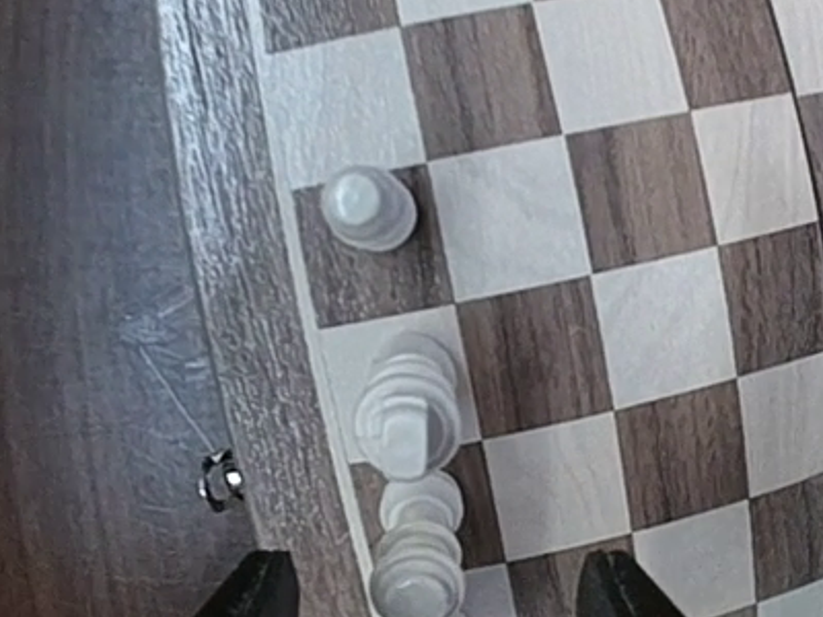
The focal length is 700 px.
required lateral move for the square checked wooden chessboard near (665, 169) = right
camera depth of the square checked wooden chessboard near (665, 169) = 147 mm
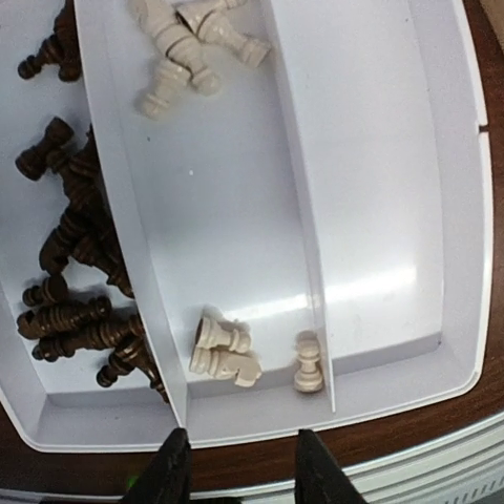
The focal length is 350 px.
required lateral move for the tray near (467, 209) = right
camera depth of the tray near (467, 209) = 143 mm
